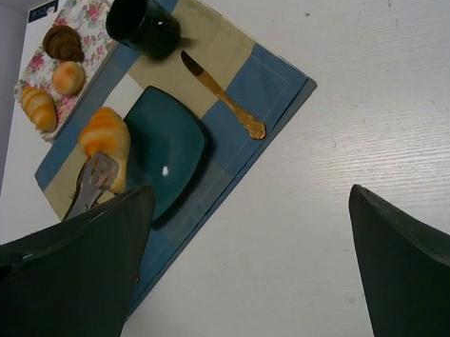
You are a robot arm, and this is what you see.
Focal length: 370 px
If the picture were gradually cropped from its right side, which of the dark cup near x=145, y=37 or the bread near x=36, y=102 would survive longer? The bread
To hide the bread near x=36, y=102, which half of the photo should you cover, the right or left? Left
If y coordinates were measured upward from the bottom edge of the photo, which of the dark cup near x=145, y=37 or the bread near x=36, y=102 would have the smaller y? The bread
